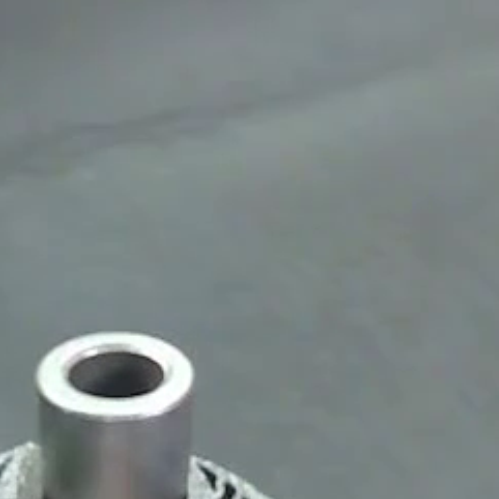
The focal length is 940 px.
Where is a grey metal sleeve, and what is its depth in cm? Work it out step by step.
Location: (110, 473)
Edges: (45, 485), (185, 489)
Span in pixels = √((185 − 45)² + (489 − 485)²) = 140 px
Real span ≈ 1.9 cm
Distance from the camera = focal length × real span / span in pixels = 940 × 1.9 / 140 = 12.8 cm
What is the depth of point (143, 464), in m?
0.118
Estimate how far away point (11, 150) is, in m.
0.369
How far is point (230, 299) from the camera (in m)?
0.362
